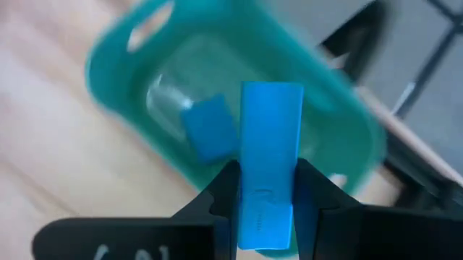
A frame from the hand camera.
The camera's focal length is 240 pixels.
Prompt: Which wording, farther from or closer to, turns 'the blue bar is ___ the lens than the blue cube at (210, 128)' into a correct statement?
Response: closer to

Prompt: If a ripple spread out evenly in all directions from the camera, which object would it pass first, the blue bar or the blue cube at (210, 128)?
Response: the blue bar

